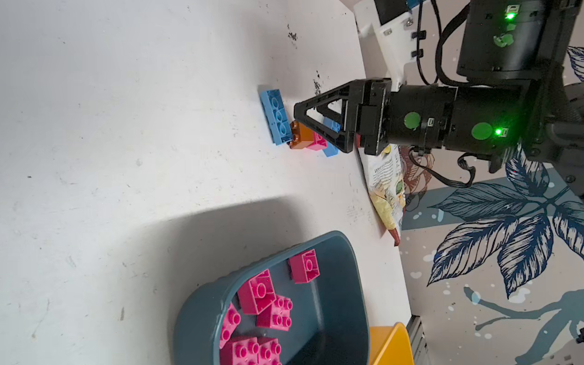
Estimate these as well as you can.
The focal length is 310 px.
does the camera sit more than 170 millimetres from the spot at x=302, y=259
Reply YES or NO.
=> YES
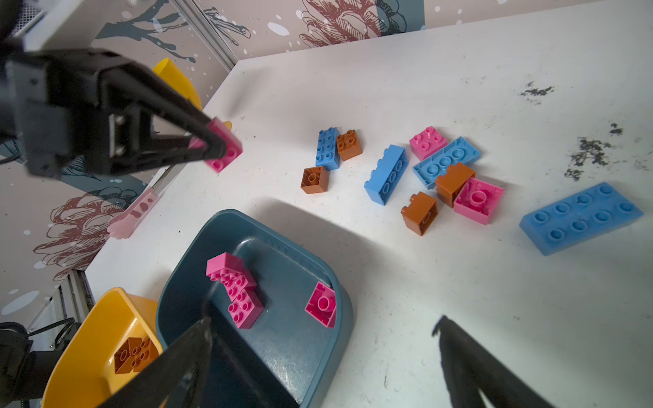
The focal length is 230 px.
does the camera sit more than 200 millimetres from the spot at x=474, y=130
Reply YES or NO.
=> YES
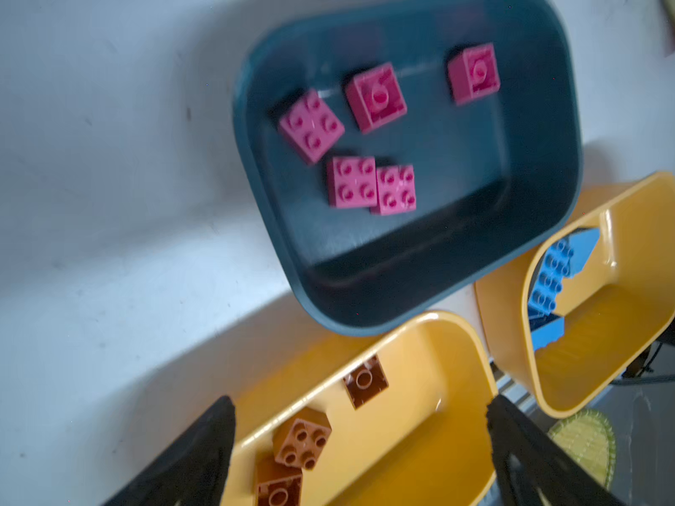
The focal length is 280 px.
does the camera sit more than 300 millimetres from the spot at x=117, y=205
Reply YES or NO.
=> NO
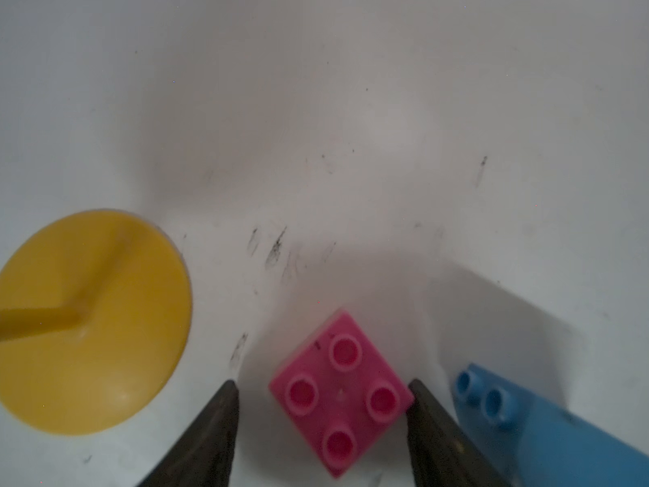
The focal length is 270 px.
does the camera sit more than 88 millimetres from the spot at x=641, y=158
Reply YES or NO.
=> YES
